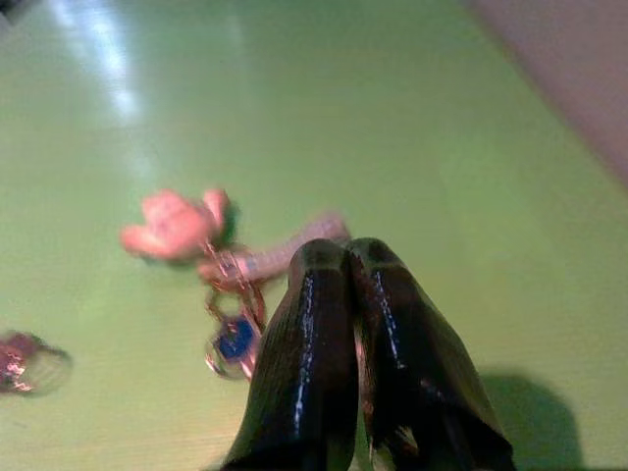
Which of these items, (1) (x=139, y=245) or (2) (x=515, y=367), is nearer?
(2) (x=515, y=367)

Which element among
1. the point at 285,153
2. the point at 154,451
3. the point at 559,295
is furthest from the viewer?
the point at 285,153

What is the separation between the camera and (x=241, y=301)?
0.571 feet

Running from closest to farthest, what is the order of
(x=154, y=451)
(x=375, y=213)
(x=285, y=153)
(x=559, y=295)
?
(x=154, y=451) → (x=559, y=295) → (x=375, y=213) → (x=285, y=153)

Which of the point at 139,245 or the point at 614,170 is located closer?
the point at 139,245

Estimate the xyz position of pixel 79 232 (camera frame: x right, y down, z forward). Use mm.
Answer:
(-126, 0, 213)

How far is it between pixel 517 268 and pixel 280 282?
0.355ft

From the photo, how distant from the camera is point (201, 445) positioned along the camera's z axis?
0.14m

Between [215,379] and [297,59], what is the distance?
0.27 meters

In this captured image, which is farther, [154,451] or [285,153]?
[285,153]

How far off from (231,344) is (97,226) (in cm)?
11.2

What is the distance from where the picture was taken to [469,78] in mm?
292

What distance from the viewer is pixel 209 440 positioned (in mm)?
141

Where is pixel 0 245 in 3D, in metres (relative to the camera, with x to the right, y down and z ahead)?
(-0.166, 0.007, 0.210)

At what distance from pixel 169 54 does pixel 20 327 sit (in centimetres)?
26.4

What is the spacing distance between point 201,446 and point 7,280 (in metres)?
0.14

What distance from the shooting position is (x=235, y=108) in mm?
284

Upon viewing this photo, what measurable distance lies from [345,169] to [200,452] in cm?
15.9

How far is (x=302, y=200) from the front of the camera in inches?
8.54

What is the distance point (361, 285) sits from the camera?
0.08 metres

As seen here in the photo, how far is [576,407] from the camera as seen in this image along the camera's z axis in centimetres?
14.0

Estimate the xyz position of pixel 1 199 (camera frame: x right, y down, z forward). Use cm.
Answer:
(-18.5, -2.0, 23.5)

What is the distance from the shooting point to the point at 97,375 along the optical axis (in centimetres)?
16.0
